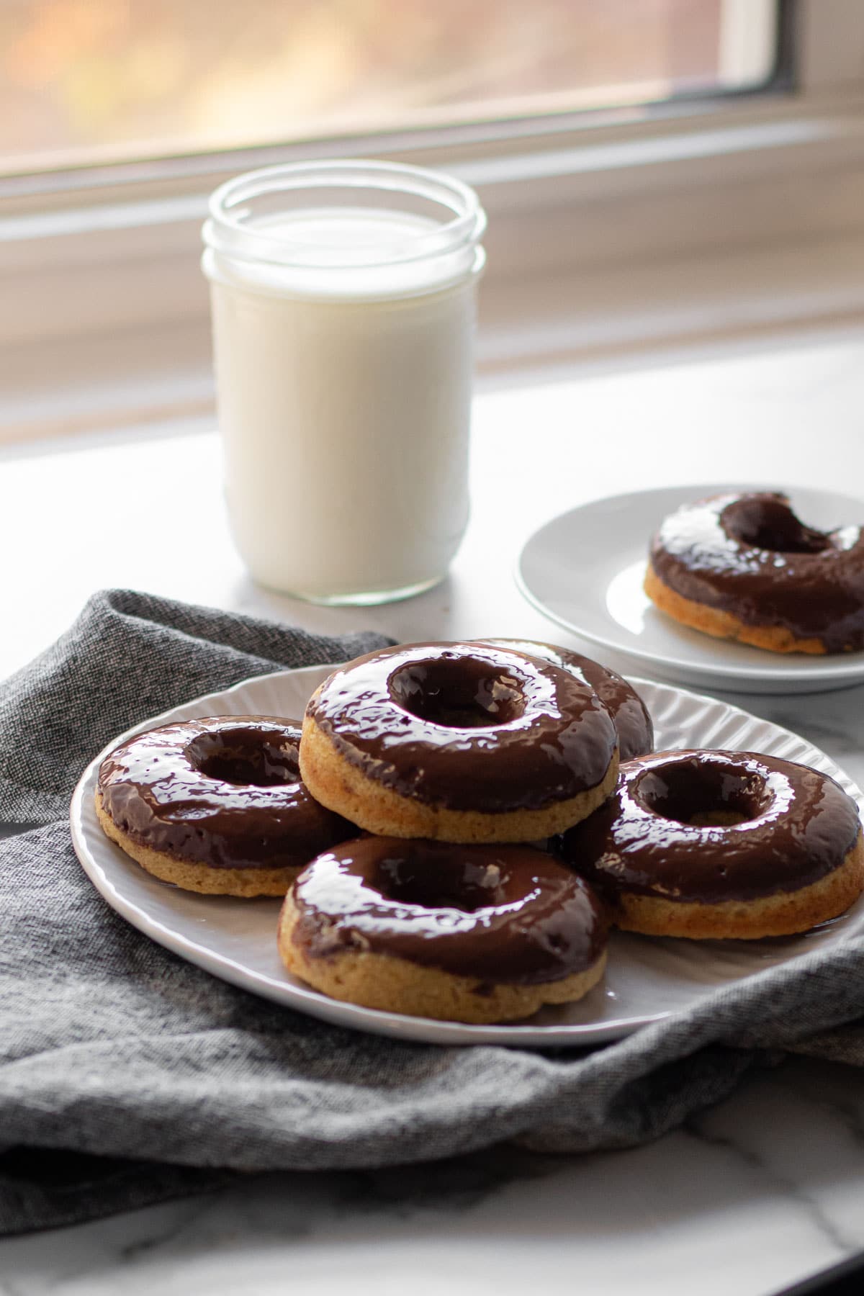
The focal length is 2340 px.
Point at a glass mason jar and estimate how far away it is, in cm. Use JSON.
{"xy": [343, 372], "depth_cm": 74.4}
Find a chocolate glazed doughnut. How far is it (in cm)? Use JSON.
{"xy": [442, 928], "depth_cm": 53.2}
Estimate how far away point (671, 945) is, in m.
0.573
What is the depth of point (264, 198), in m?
0.772
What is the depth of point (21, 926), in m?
0.584
